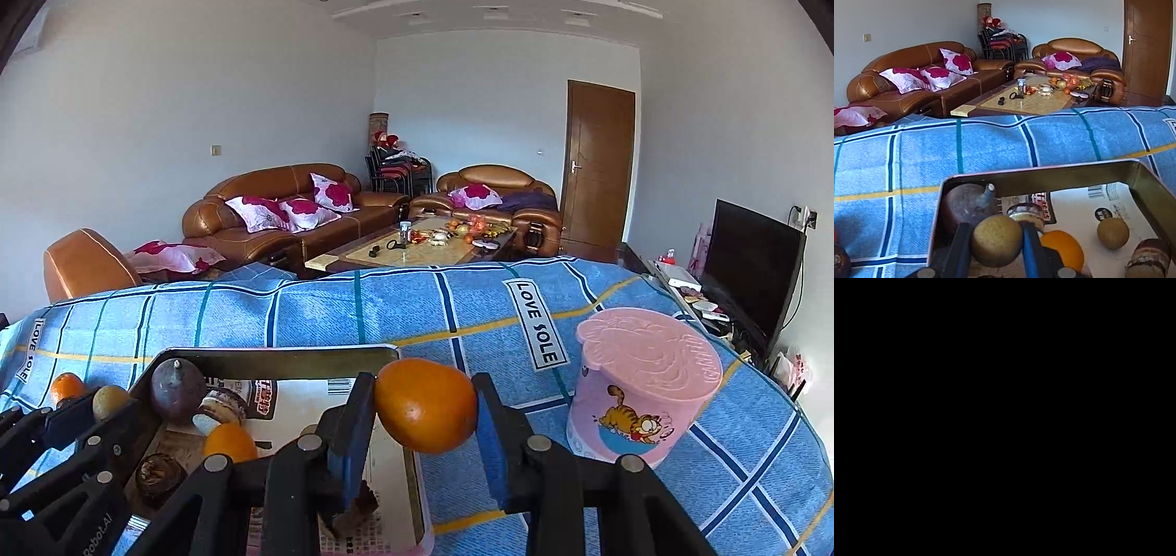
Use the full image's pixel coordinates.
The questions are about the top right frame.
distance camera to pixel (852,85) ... 1.98 meters
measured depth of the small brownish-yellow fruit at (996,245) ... 0.10 meters
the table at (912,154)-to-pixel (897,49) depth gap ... 2.31 meters
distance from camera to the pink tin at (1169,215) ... 0.16 meters
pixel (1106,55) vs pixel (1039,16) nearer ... Pixel (1106,55)
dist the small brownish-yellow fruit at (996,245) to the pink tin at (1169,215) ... 0.17 meters
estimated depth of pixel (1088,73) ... 3.01 meters
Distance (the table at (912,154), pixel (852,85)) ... 2.35 meters
